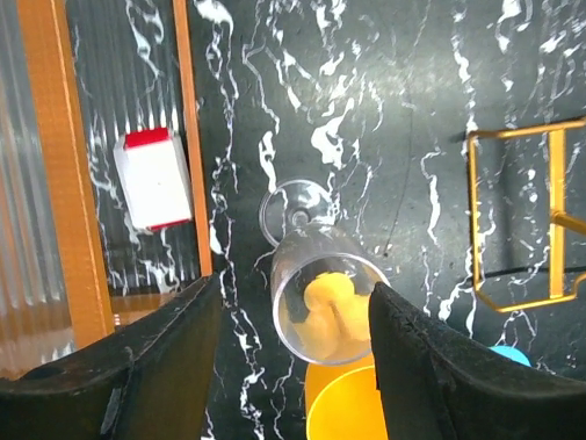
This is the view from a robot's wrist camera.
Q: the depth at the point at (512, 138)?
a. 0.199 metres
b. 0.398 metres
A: b
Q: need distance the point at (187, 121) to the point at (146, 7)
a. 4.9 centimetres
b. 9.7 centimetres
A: b
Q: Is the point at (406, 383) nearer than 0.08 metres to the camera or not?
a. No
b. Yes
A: a
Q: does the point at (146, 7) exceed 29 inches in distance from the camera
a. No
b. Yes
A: a
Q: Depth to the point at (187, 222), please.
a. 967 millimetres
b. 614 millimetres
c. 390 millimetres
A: c
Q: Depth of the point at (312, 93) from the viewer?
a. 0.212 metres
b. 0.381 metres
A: b
